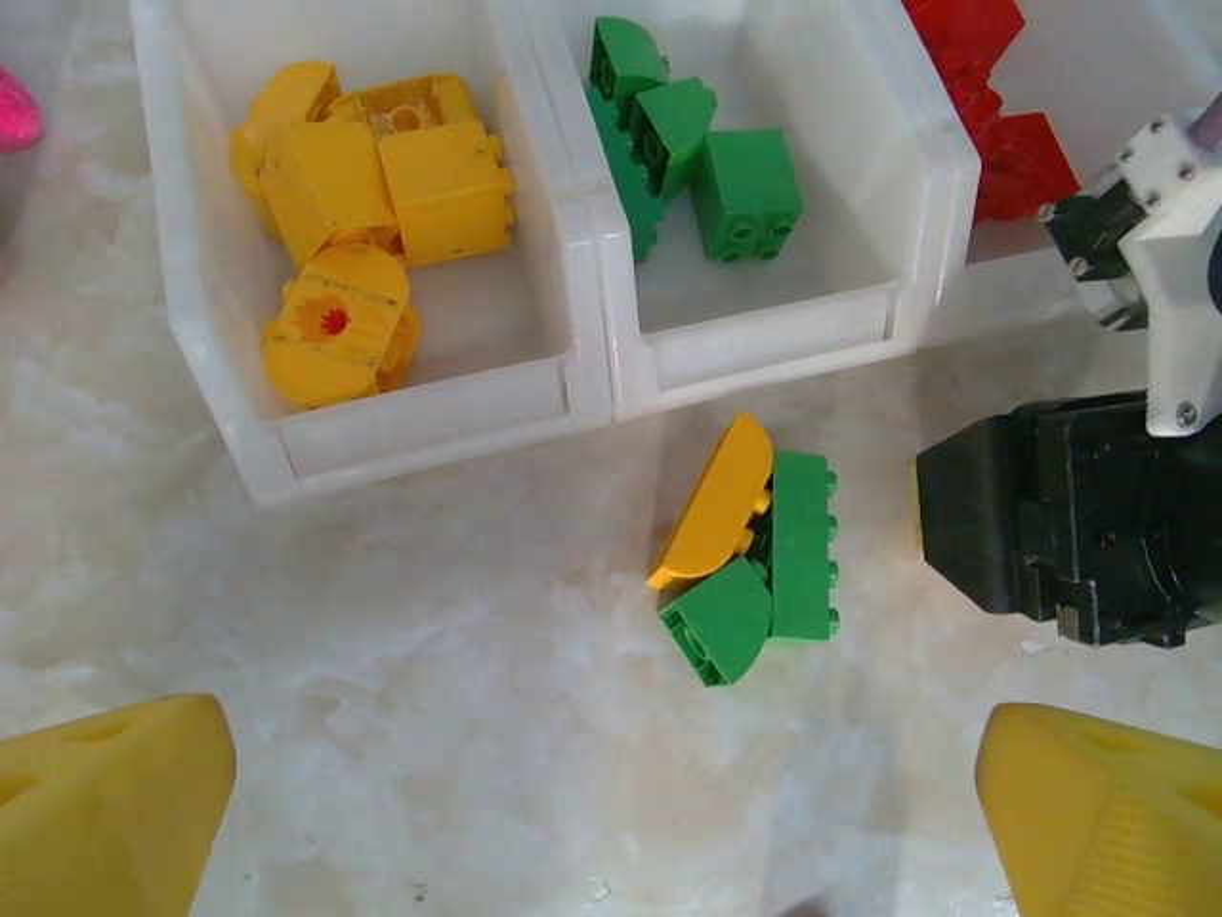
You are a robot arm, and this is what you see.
Grasp planning: width of the smaller green brick at pixel [745, 180]? Answer in centimeters. Leave out the unit.
4.1
I want to know how far the smaller green brick at pixel [745, 180] is from the camera. Answer in centimeters. Leave out the unit.
28.6
